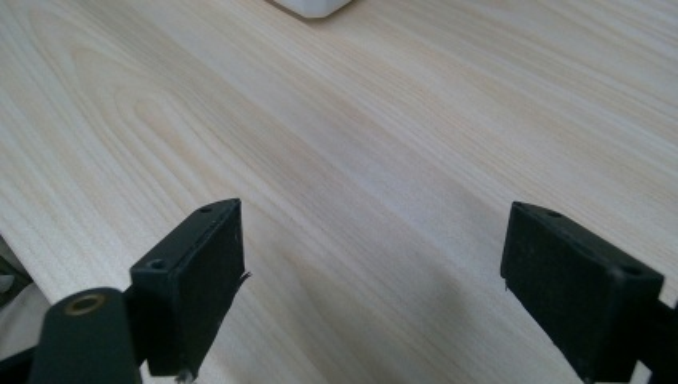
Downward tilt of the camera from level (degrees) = 65
